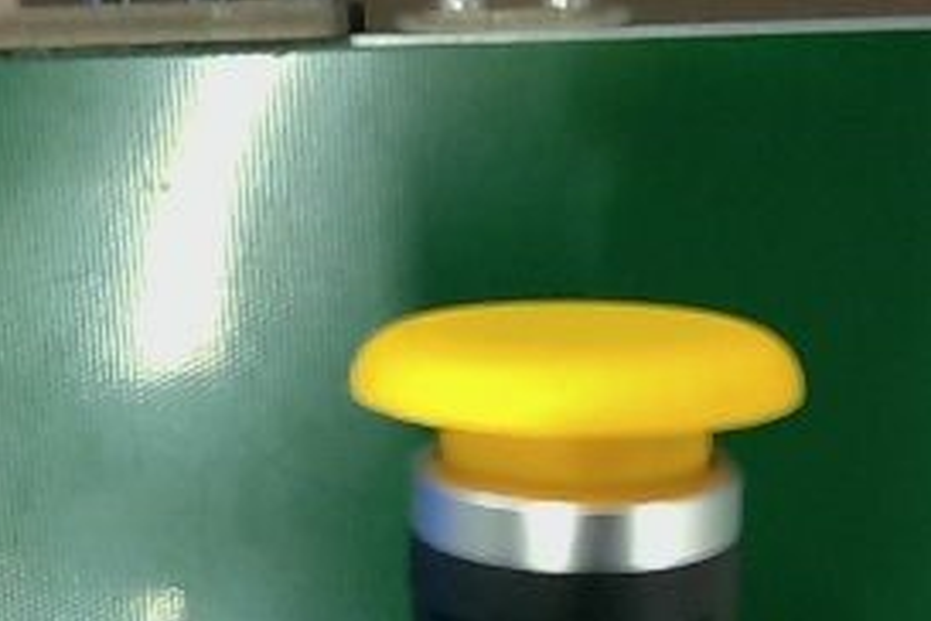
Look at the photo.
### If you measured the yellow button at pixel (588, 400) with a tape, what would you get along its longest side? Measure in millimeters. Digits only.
40

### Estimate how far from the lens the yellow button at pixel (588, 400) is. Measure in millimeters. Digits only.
133

